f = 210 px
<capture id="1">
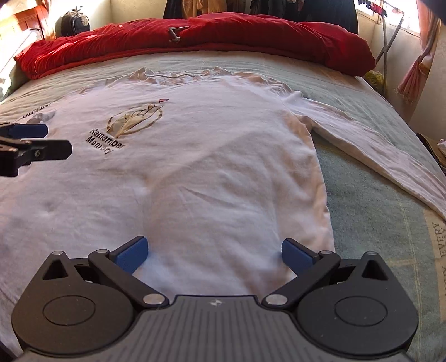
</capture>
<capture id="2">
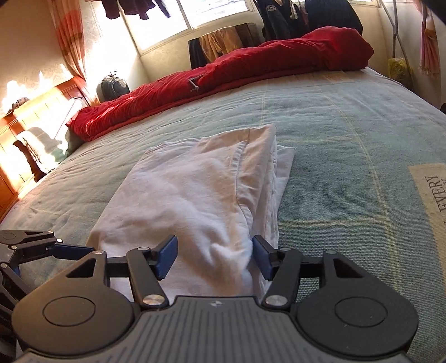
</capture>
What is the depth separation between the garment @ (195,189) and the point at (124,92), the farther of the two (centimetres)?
160.5
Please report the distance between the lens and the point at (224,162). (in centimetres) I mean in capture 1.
19.7
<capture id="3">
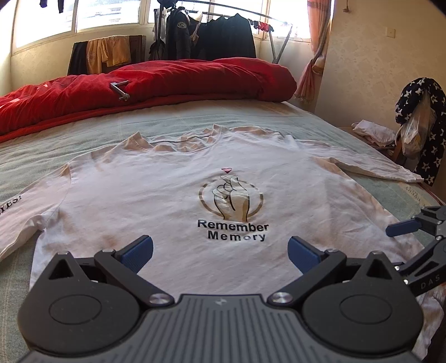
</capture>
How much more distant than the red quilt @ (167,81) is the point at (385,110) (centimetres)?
51.1
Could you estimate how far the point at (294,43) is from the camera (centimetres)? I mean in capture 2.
59.7
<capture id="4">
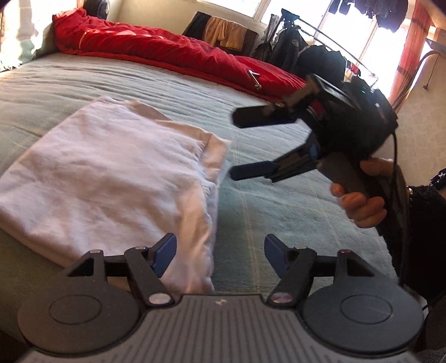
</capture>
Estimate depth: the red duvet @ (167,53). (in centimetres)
69.4
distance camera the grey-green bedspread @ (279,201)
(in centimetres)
29.7
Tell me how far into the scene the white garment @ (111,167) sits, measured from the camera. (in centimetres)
19.1
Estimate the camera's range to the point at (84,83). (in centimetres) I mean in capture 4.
37.7
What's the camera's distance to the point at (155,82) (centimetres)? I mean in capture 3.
60.1
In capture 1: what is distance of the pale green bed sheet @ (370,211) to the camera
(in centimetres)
17.4
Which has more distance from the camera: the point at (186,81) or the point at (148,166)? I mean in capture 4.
point at (186,81)
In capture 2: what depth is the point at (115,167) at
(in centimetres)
46.4
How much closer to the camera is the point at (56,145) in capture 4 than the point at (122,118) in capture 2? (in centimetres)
81.3
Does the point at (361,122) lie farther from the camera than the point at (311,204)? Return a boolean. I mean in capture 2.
True
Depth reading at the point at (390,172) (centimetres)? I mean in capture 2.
17.4
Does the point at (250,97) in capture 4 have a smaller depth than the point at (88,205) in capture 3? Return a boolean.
False
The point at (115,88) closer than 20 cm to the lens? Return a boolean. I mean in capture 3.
False
